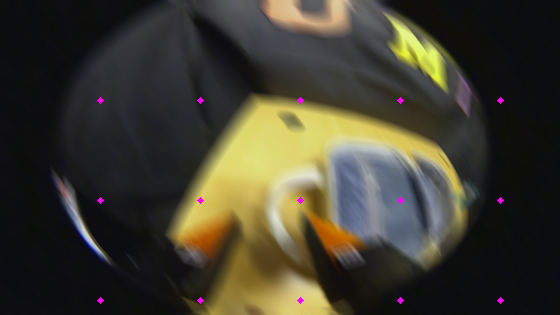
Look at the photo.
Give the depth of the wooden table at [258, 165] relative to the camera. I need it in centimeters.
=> 26.5 cm
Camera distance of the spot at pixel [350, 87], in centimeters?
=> 36.6 cm
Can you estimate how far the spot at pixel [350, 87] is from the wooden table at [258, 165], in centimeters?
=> 39.1 cm
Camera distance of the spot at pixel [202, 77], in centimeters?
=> 33.4 cm
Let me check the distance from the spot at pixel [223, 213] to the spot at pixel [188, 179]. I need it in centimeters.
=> 37.0 cm
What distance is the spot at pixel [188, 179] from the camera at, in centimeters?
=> 45.9 cm
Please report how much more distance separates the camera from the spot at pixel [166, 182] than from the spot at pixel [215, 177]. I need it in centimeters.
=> 14.8 cm
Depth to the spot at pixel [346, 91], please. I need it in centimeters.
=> 38.2 cm
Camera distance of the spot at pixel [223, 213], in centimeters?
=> 19.3 cm
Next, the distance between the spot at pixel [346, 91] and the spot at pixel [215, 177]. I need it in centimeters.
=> 45.6 cm
